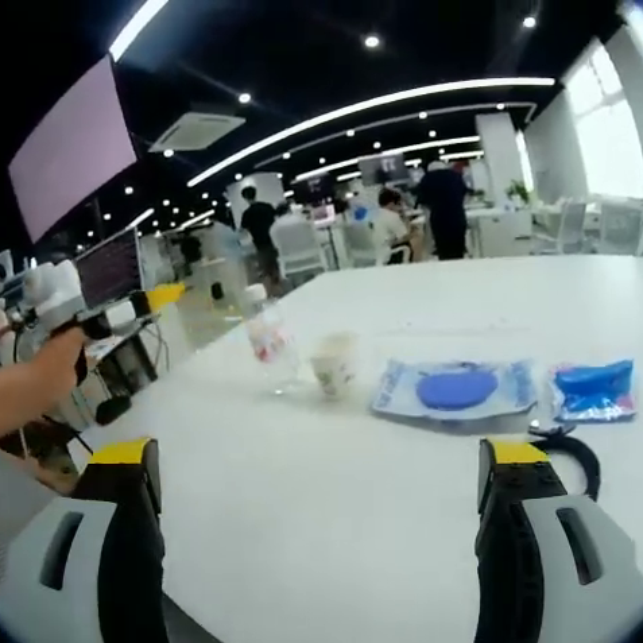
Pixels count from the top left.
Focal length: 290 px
> If the true camera distance of the monitor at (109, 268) were mistakenly recorded as the distance of the blue disc, would the recorded value for the blue disc be too low or too high?
too high
> Would the claim 'the blue disc sits to the left of the paper cup from the camera's view' be accurate?
no
> Between the paper cup and the monitor, which has the smaller pixel column number, counting from the image's left edge: the monitor or the paper cup?
the monitor
> Does the monitor sit sideways between the white cap at (256, 293) and the image's right edge?
no
> If the white cap at (256, 293) were shoved straight away from the blue disc, which way would it slide in the camera's view, left or right?
left
> With scissors working down from the picture's top, which of the blue disc or the white cap at (256, 293) do they reach first?
the white cap
